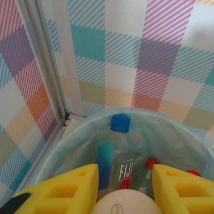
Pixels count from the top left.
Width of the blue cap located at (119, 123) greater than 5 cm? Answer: No
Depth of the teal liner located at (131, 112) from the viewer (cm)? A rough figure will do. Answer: 29 cm
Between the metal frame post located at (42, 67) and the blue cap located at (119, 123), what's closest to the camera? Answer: The blue cap
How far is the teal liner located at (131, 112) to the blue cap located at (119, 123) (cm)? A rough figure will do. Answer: 3 cm
